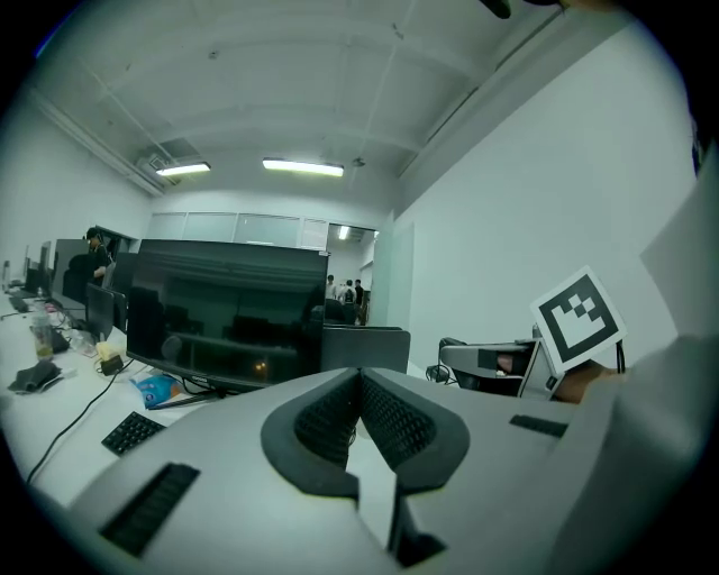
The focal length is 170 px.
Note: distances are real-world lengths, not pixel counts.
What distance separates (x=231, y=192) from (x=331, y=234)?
96.65 inches

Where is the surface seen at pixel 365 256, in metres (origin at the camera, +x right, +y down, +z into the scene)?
(0.133, -0.719, 4.027)

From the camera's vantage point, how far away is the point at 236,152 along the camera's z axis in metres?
2.81

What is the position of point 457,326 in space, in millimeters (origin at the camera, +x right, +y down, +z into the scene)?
(1004, 410, 1583)

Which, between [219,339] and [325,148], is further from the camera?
[325,148]

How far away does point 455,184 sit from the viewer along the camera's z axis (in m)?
1.68

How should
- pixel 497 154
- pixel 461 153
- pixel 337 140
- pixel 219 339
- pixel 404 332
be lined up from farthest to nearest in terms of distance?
pixel 337 140 → pixel 461 153 → pixel 497 154 → pixel 404 332 → pixel 219 339

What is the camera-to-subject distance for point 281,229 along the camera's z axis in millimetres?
3129

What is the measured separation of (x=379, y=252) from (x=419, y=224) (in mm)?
1199

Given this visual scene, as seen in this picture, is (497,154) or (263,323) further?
(497,154)

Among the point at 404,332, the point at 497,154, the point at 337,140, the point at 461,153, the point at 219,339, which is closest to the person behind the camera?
the point at 219,339

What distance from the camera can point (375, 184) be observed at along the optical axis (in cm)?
363.4

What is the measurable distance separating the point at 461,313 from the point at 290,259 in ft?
5.54

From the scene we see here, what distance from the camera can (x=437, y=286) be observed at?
1.96 m

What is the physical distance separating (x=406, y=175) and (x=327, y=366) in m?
4.31

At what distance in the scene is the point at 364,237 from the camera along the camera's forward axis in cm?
401.5

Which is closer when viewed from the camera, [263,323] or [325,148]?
[263,323]

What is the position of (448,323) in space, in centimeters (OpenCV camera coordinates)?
(96.9, 41.2, 171.2)

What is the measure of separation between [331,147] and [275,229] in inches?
80.55

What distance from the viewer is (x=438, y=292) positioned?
6.324 feet

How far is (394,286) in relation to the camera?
306.9cm

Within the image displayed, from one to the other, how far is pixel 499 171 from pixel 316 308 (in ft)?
6.13

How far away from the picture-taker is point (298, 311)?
1.394 ft
